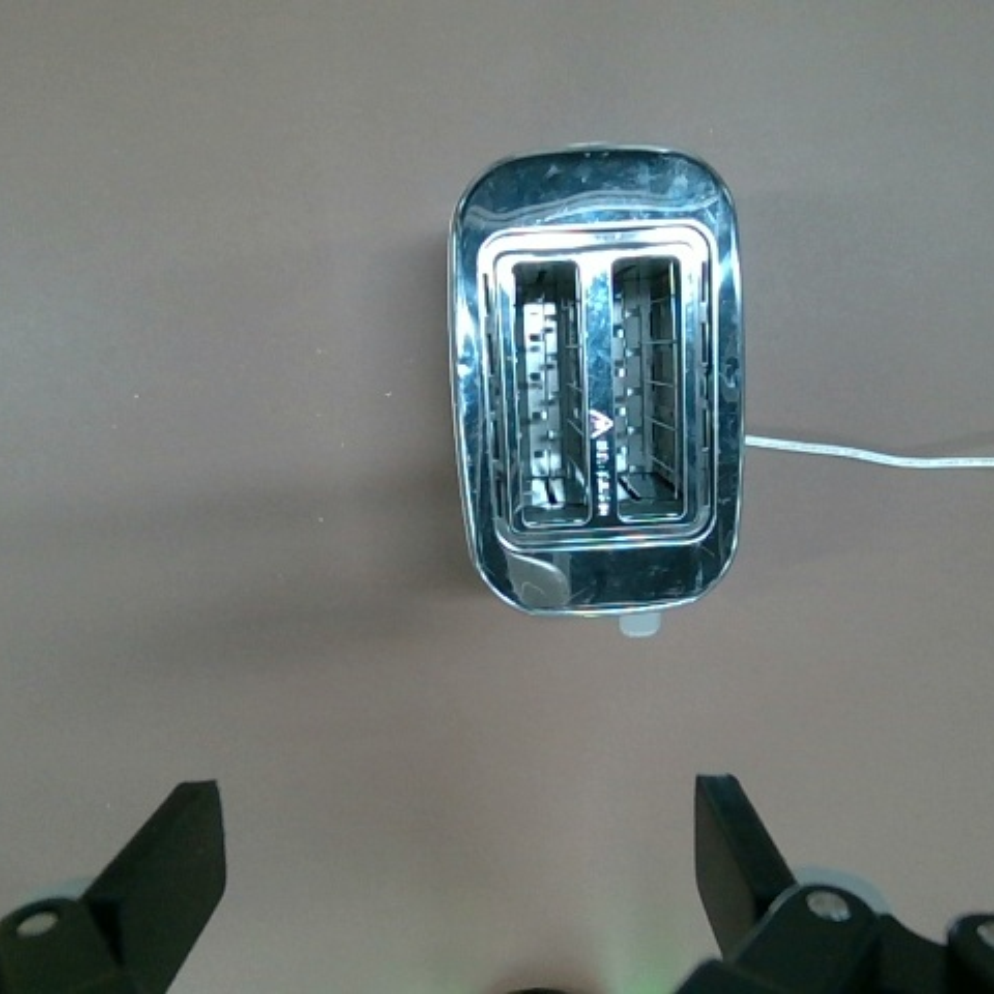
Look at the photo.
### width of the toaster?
About 0.156m.

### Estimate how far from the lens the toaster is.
The toaster sits about 0.424m away.

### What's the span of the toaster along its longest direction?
Estimated 0.247m.

